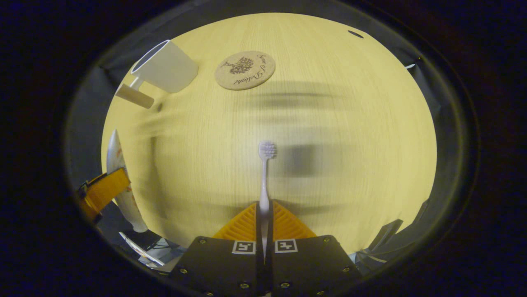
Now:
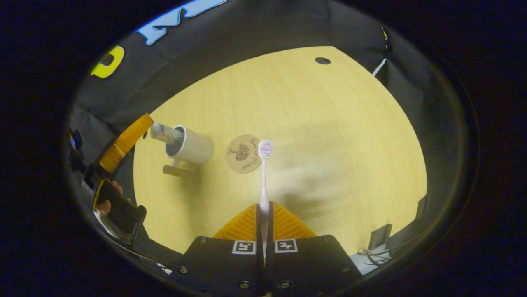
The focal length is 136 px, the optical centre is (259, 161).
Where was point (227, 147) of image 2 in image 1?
[221, 62]
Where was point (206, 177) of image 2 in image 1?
[180, 96]
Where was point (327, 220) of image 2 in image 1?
[348, 189]
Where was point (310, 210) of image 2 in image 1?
[328, 165]
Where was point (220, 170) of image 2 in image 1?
[201, 86]
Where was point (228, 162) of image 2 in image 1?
[216, 76]
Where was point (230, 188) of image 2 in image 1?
[207, 108]
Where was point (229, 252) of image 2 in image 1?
on the gripper
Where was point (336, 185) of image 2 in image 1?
[368, 137]
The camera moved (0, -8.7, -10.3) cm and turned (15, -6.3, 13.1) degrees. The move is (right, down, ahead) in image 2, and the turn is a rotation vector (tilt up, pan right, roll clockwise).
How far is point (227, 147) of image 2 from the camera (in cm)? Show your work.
Match in image 1: (221, 62)
Lens distortion: too large to triangulate
Depth ≈ 31.6 cm
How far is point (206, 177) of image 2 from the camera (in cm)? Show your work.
Match in image 1: (180, 96)
Lens distortion: too large to triangulate
Depth ≈ 31.2 cm
